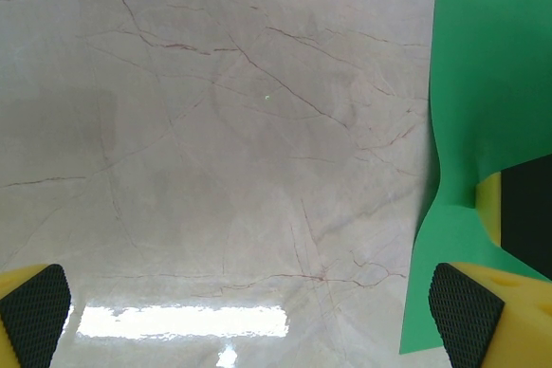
The buckled paper at (x=492, y=82) sits 0.187 m from the gripper's fingertips.
